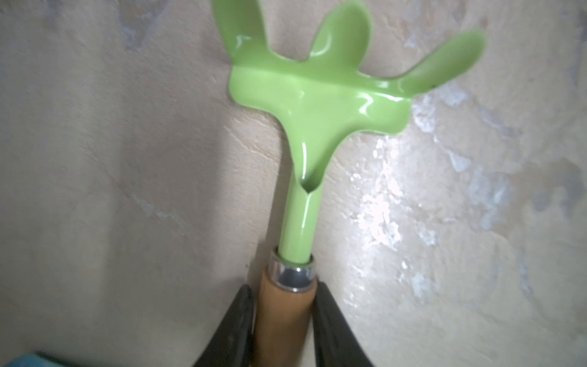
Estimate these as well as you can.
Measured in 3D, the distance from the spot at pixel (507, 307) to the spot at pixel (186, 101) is 6.4 inches.
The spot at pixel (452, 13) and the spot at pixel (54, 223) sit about 7.3 inches from each other.
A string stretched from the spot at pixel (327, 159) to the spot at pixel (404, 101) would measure 1.4 inches.
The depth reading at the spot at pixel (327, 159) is 3.1 inches.
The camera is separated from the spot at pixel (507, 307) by 3.6 inches.
